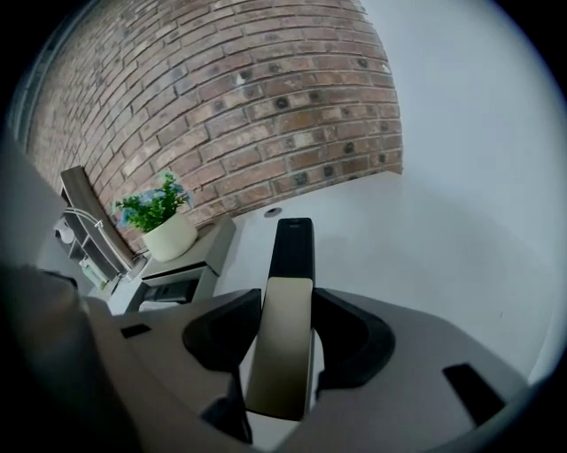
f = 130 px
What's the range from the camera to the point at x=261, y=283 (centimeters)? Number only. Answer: 20
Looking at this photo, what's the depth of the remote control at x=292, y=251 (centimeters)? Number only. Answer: 12
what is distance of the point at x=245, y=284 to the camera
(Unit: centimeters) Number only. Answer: 21
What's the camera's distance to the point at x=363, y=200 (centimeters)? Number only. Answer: 32
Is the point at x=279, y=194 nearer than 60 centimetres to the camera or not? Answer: yes
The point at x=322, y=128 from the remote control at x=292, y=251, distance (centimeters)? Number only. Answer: 41
